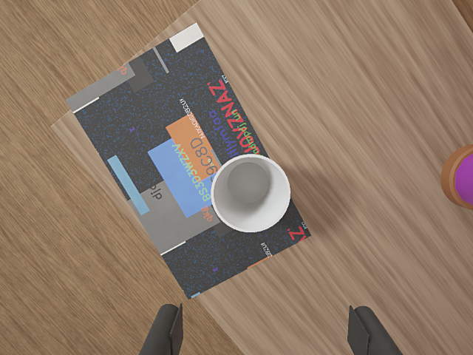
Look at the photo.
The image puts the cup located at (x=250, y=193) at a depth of 17.3 inches.
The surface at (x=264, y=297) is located 13.6 inches from the end effector's fingertips.
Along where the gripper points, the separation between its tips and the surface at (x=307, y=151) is 12.2 inches.
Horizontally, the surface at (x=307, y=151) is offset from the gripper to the right.
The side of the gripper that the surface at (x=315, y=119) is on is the right.
